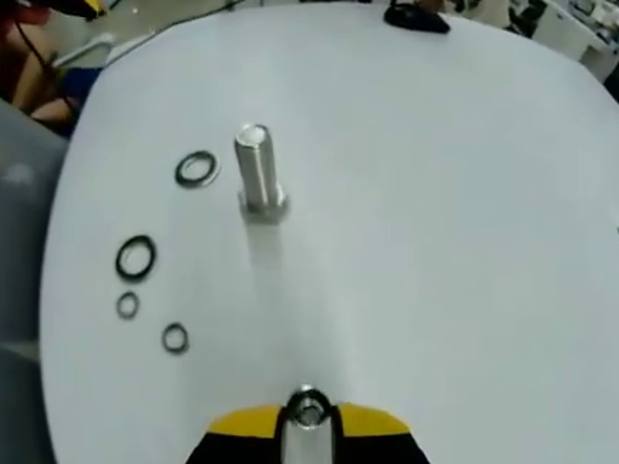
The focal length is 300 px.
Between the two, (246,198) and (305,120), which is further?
(305,120)

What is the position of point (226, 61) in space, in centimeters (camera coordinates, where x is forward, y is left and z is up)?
(29.7, 9.0, 19.7)

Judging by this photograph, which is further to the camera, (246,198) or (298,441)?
(246,198)

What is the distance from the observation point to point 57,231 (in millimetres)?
193

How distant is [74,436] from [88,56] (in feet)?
3.724

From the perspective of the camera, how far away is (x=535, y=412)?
13.8 cm

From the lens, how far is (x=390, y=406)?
0.473 ft

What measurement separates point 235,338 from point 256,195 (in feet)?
0.277

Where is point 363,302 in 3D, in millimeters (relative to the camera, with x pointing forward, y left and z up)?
(173, -32, -41)

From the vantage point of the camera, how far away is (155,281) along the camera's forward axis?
0.176m

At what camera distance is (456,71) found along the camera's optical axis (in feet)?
1.026

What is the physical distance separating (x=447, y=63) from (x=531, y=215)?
23.2 cm

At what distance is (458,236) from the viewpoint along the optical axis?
0.649 ft

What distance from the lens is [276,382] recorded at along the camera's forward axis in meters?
0.150

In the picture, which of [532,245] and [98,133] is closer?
[532,245]

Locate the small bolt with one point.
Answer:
[308, 412]

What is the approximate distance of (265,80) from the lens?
275 millimetres

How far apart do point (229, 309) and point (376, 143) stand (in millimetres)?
169
